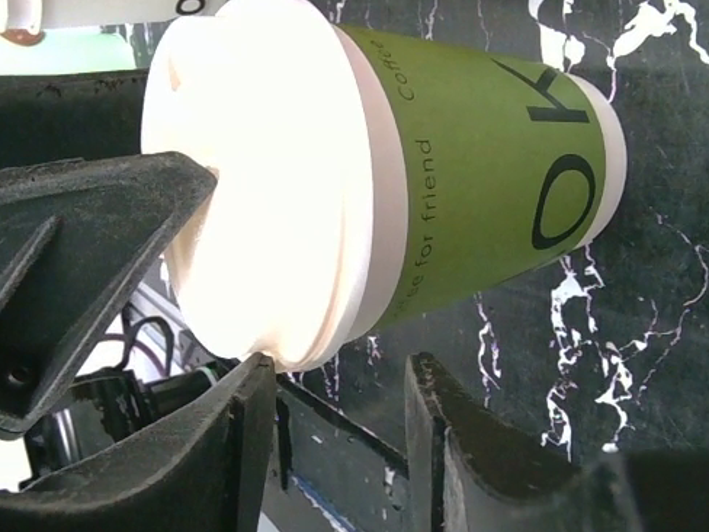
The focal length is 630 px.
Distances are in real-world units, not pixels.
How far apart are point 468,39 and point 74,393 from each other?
0.345m

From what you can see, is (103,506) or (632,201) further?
(632,201)

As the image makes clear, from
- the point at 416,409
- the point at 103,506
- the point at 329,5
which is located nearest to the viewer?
the point at 103,506

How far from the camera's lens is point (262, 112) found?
0.425ft

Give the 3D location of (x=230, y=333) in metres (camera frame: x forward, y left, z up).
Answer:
(0.152, 0.030, -0.016)

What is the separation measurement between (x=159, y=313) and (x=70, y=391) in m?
0.169

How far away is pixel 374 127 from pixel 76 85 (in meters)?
0.102

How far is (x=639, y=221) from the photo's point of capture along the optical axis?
189mm

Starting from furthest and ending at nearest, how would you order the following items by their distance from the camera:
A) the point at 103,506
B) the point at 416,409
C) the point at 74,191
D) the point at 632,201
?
the point at 632,201
the point at 74,191
the point at 416,409
the point at 103,506

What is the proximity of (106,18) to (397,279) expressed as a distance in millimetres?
318

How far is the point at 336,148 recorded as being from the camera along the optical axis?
117mm

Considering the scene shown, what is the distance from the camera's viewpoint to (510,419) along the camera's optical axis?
0.248 m

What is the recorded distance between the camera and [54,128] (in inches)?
7.09

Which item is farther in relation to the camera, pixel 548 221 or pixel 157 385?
pixel 157 385

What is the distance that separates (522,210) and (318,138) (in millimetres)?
59

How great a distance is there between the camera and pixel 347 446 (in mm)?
370

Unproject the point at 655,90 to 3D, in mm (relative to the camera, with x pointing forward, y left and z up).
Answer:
(179, -86, 50)

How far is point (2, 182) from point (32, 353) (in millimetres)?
45

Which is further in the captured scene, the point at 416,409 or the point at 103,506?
the point at 416,409

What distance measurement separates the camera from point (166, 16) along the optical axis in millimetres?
389

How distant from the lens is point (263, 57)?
0.423ft

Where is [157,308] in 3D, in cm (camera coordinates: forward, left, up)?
(58.8, 18.2, -4.0)

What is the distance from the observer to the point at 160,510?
66 millimetres
